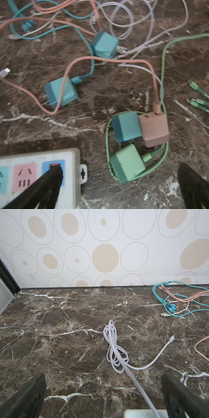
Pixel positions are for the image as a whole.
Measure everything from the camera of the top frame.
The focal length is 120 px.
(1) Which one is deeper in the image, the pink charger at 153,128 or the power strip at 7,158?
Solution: power strip
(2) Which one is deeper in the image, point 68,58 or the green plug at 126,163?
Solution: point 68,58
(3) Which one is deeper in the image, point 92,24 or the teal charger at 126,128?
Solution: point 92,24
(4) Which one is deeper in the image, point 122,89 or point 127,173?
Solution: point 122,89
